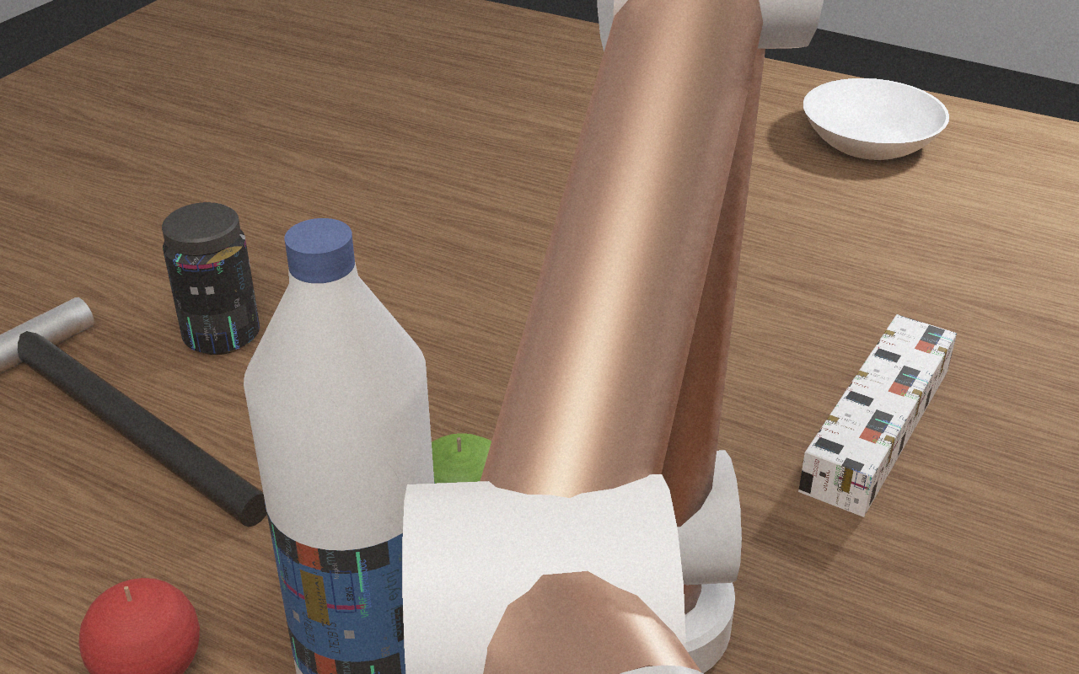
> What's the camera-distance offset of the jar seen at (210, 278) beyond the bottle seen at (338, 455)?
36.9 cm.
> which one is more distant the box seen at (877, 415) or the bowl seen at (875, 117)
The bowl.
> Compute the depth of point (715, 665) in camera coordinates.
76.2 cm.
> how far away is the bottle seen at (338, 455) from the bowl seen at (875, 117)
89.7 cm.
